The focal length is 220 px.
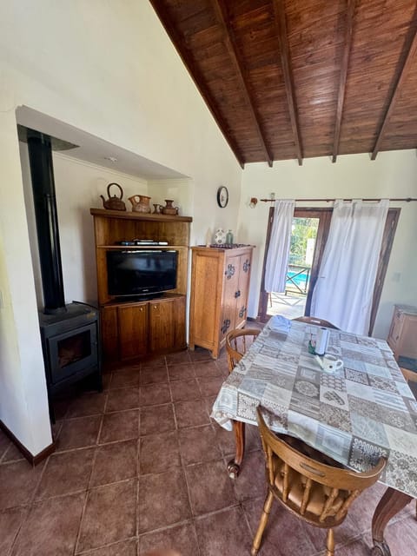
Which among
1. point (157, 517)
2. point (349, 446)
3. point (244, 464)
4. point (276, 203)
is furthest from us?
point (276, 203)

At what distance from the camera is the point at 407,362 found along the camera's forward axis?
2.98 metres

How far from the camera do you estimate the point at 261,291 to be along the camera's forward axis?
4121 millimetres

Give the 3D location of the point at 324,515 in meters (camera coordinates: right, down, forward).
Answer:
(0.49, 1.01, 0.95)

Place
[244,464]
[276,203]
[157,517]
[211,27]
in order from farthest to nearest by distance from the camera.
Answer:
[276,203], [211,27], [244,464], [157,517]

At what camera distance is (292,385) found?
131cm

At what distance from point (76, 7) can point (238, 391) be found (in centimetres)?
255

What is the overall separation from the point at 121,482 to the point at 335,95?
3.98 metres

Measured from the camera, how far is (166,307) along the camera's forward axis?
111 inches

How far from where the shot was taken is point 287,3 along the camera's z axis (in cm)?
179

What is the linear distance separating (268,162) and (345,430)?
12.1ft

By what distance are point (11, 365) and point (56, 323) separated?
0.37 meters

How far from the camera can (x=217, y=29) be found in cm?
203

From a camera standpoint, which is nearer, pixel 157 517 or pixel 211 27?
pixel 157 517

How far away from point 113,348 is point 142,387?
55 centimetres

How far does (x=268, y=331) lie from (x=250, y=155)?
298 centimetres

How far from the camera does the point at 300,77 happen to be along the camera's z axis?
2312 mm

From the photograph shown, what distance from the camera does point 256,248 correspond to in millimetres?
4031

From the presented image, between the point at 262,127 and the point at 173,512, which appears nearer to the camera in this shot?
the point at 173,512

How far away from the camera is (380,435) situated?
1.01 meters

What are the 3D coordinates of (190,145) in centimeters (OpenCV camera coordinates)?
(-21, -153, 258)

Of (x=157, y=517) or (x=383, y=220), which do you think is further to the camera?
(x=383, y=220)

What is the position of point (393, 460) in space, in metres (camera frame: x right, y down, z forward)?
(0.78, 0.77, 0.94)
